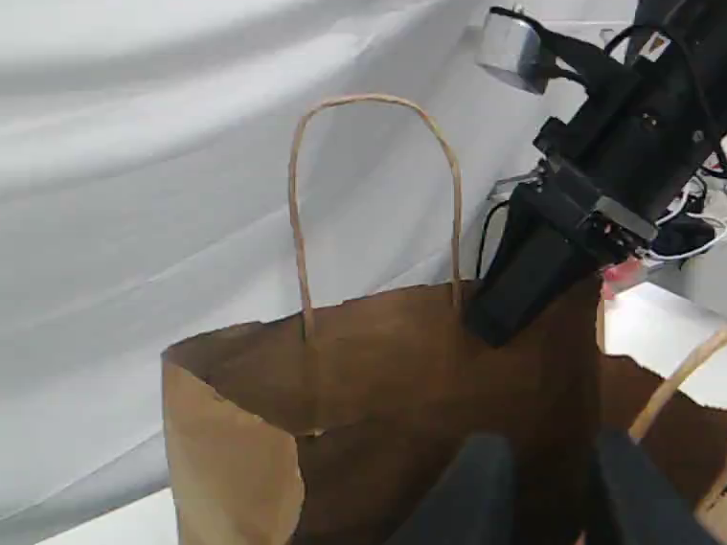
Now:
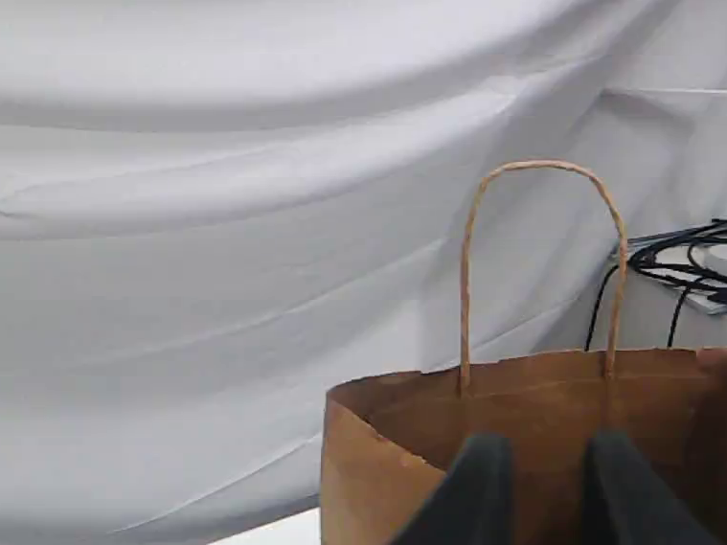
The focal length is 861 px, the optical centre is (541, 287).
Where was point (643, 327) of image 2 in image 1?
hidden
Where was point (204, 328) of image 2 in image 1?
[56, 305]
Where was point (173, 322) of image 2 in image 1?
[20, 302]
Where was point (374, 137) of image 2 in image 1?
[222, 88]
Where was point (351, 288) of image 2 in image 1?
[216, 251]
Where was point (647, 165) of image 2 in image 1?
[517, 102]
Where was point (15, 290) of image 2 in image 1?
out of view
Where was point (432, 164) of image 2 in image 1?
[290, 114]
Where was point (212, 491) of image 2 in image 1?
[87, 475]
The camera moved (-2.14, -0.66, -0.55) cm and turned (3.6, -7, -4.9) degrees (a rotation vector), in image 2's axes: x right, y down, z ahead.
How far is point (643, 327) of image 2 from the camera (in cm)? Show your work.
Match in image 1: hidden, so can't triangulate
Depth ≈ 157.6 cm
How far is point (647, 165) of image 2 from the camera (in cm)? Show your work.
Match in image 1: (517, 102)
Lens distortion: small
Without the rotation = (517, 102) rotated by (-3.6, 7, 4.9) degrees = (636, 160)
Disparity in x = 636 − 647 = -11 px
Pixels from centre = 636 − 541 = 95 px
Depth = (focal length × move right − pixels from centre × move ahead) / disparity = (861 × (-2.14) − 95 × (-0.55)) / (-11) = (-1842.54 − (-52.25)) / (-11) = -1790.29 / (-11) = 162.8 cm
